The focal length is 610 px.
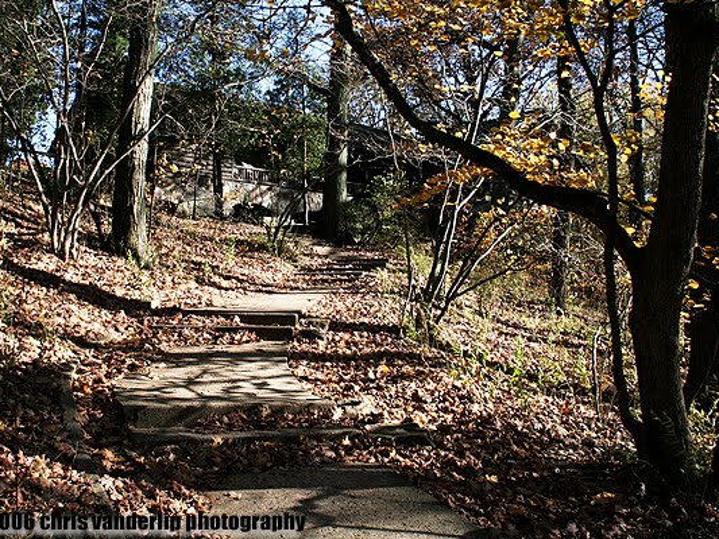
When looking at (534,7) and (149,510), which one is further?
(534,7)

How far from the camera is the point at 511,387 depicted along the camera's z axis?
7.27 meters

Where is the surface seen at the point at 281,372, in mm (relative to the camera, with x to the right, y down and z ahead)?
(-761, 1004, 5957)

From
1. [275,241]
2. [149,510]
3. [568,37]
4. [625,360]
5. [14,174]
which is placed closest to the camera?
[149,510]

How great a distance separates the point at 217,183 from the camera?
22467mm

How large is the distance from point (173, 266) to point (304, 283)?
2.82 meters

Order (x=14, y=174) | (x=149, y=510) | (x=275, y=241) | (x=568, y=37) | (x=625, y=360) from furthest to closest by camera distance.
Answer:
1. (x=275, y=241)
2. (x=14, y=174)
3. (x=625, y=360)
4. (x=568, y=37)
5. (x=149, y=510)

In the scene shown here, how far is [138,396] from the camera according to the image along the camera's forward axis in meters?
4.87

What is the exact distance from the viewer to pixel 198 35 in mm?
9585

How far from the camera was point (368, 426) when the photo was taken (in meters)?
4.95

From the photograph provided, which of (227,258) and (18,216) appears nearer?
(18,216)

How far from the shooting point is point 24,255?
27.1 feet

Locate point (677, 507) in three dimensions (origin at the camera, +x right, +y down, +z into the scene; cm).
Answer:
(230, 172, 441)

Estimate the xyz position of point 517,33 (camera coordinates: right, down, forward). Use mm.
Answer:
(1616, -2422, 6253)

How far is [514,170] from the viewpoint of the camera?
4677 millimetres

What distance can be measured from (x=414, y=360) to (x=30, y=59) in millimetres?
7191

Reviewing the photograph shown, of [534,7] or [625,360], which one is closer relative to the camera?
[534,7]

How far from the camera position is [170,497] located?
362cm

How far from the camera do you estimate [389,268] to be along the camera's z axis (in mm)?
14567

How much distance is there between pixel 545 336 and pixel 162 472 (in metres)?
8.42

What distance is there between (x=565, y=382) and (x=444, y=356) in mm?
1855

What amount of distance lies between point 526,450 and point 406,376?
5.24ft

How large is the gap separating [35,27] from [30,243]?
314 cm
